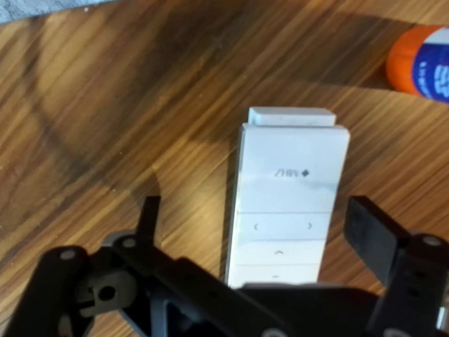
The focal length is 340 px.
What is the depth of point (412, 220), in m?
0.175
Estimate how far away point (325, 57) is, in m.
0.142
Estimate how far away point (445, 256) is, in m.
0.108
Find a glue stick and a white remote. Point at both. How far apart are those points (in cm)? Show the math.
Glue stick: pixel (436, 64), depth ≈ 11.2 cm
White remote: pixel (293, 141), depth ≈ 14.1 cm
Gap in the image plane ≈ 4.4 cm
Depth gap = 14.1 − 11.2 = 2.9 cm
Straight-line distance = √(gap in the image plane² + depth gap²) = √(4.4² + 2.9²) = 5.3 cm
